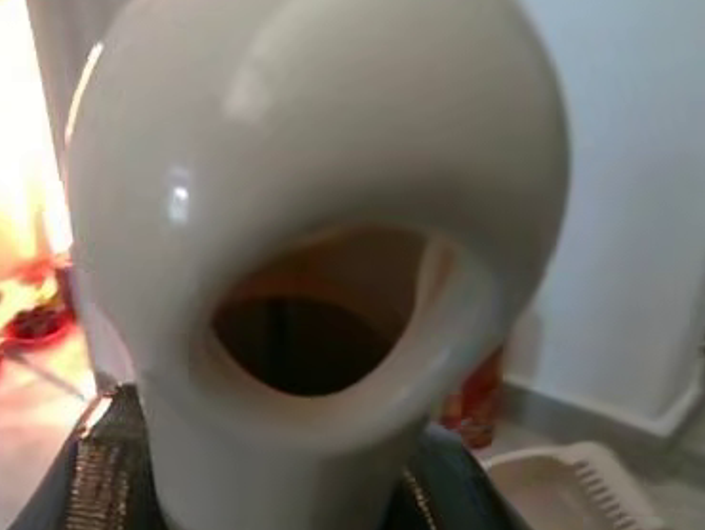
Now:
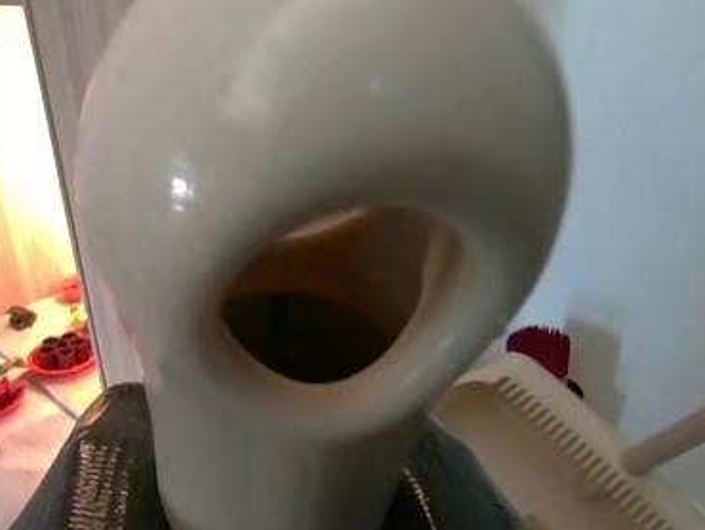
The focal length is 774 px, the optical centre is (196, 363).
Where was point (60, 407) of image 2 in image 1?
[39, 372]
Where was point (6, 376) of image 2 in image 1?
out of view
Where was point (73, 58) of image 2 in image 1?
[69, 35]
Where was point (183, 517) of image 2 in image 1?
on the gripper
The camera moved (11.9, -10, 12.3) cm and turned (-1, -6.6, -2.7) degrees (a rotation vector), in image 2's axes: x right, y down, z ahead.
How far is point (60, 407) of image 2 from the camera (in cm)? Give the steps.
In image 1: (39, 372)
Lens distortion: small
With the camera's turn undone = (39, 372) rotated by (1, 6.6, 2.7) degrees = (130, 353)
Shift in x = 130 - 60 = 70 px
Pixels from centre = 130 - 196 = -66 px
Depth = (focal length · move right - pixels from centre · move ahead) / shift = (774 · 11.9 - (-66) · 12.3) / 70 = (9210.6 - (-811.8)) / 70 = 10022.4 / 70 = 143.2 cm
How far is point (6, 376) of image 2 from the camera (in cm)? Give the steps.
In image 1: out of view, so can't triangulate
Estimated depth ≈ 147.1 cm
